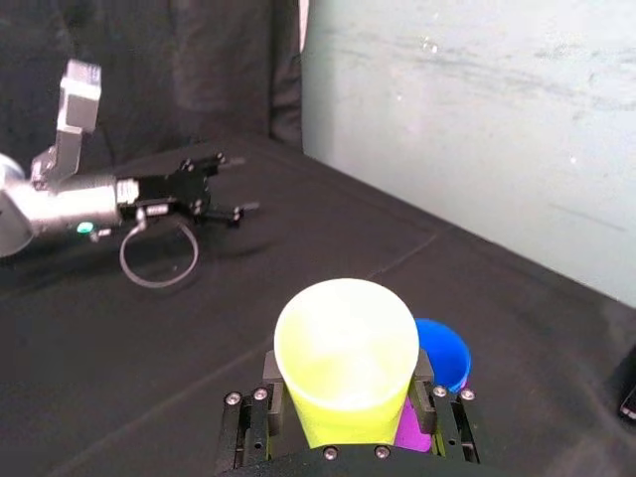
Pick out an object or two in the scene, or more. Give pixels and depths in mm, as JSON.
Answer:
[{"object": "blue cup", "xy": [444, 351], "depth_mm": 296}, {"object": "yellow-green cup", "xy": [347, 358], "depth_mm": 192}]

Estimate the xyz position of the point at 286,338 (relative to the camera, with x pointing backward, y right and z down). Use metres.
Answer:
(-0.170, -0.015, 0.041)

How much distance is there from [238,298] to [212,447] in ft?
0.573

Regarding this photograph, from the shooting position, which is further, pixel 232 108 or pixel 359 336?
pixel 232 108

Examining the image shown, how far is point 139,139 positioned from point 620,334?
2.770 feet

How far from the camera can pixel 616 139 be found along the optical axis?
595mm

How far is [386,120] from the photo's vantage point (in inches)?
37.93

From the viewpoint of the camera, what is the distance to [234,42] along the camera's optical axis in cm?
80.8

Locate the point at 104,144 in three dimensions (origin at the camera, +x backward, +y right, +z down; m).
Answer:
(-0.756, -0.422, -0.195)

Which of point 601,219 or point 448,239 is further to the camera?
point 601,219

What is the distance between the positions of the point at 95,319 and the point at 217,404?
0.620 ft

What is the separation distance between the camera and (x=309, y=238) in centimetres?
55.1

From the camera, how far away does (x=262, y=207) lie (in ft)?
2.062

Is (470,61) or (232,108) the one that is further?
(232,108)

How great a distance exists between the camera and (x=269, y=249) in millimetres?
530

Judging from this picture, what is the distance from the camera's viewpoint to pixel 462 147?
0.817 metres

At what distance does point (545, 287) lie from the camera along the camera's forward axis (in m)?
0.452

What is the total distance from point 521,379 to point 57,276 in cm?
54.0
